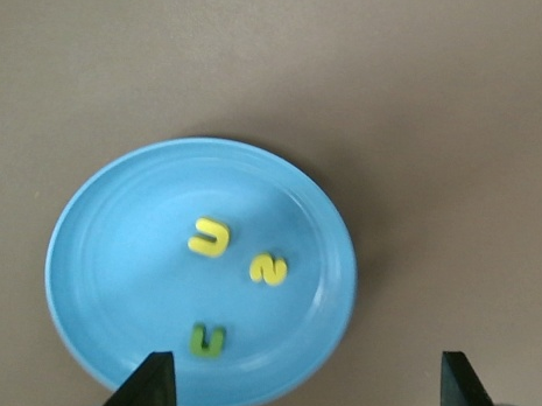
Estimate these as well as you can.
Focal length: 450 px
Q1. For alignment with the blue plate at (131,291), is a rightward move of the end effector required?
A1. no

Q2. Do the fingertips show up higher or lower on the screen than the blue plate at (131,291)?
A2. lower

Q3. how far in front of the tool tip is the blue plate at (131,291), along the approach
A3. 14.2 centimeters

